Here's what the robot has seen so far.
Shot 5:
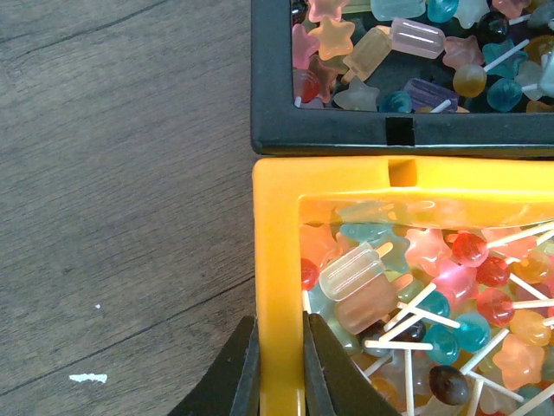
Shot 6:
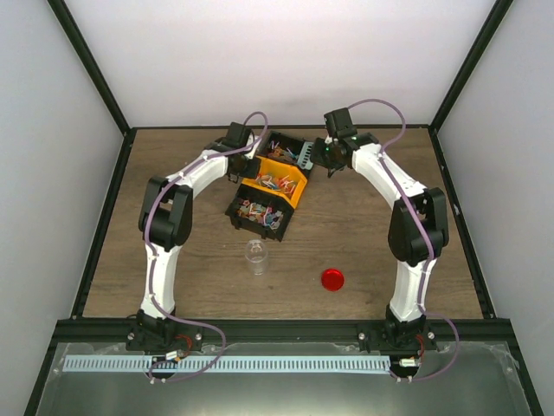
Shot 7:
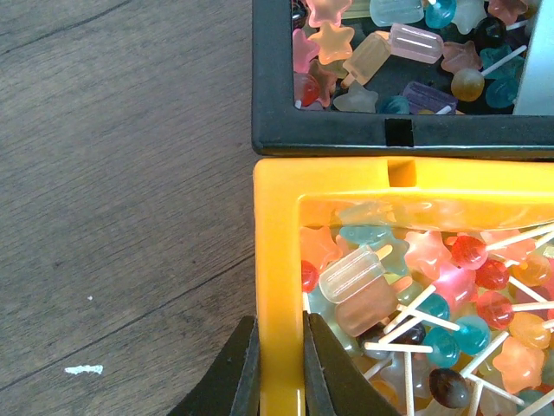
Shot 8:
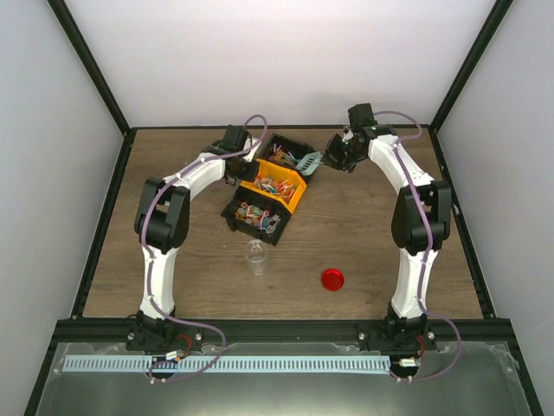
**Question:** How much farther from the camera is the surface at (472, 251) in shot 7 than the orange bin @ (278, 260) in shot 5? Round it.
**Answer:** 6 centimeters

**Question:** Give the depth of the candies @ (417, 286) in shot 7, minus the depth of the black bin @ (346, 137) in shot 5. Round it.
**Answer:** 4 centimeters

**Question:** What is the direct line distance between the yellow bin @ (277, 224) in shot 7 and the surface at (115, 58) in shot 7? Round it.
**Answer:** 13 centimeters

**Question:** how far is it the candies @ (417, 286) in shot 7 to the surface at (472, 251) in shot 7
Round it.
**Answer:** 3 centimeters

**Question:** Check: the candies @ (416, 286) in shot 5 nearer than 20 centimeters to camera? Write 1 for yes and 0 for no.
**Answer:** 1

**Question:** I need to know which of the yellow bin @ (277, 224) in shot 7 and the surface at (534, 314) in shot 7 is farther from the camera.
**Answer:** the surface at (534, 314) in shot 7

